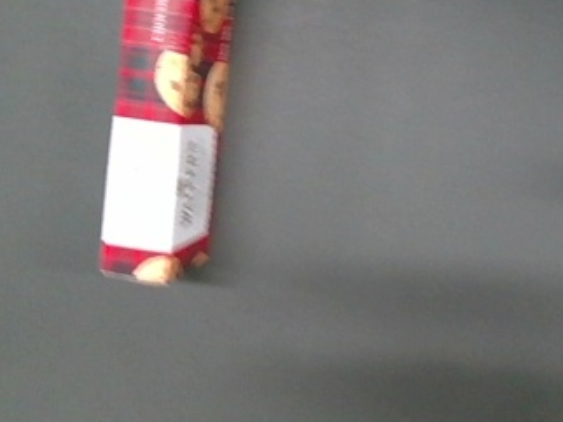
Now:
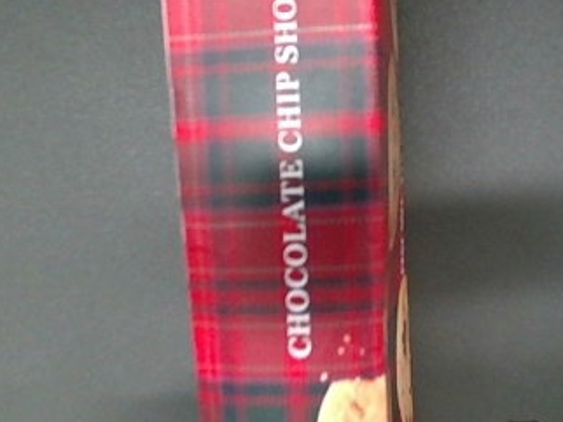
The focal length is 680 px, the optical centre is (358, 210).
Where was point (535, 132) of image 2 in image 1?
[277, 7]
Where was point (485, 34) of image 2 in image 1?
out of view
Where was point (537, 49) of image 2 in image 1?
out of view
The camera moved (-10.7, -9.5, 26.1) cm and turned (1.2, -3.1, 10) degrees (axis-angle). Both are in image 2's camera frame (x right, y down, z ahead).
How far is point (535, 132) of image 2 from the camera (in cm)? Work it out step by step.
Same point in image 1: (277, 7)
Lens distortion: small
With the camera's turn undone = (277, 7) rotated by (-1.2, 3.1, -10) degrees = (282, 37)
Shift in x = 282 - 535 = -253 px
Pixels from centre = 282 - 358 = -76 px
Depth = (focal length * move right - pixels from centre * move ahead) / shift = (680 * (-10.7) - (-76) * 26.1) / (-253) = (-7276 - (-1983.6)) / (-253) = -5292.4 / (-253) = 20.9 cm
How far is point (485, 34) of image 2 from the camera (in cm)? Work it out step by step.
Same point in image 1: out of view, so can't triangulate
Depth by eye ~ 20.8 cm
